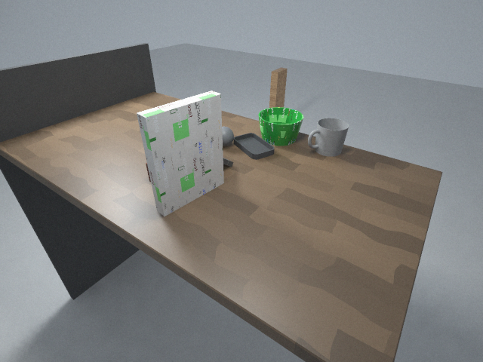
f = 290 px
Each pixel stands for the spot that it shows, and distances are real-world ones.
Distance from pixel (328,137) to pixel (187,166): 0.393 m
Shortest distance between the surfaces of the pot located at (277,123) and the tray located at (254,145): 0.011 m
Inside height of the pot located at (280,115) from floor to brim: 0.067 m
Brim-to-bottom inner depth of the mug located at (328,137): 0.077 m
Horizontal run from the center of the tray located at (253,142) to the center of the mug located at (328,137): 0.212 m
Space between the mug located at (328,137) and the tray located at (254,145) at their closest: 0.090 m
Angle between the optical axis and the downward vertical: 55°
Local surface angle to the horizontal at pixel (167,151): 90°
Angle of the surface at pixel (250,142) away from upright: 90°
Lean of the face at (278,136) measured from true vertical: 11°
